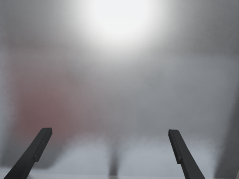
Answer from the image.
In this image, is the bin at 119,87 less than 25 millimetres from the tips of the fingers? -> no
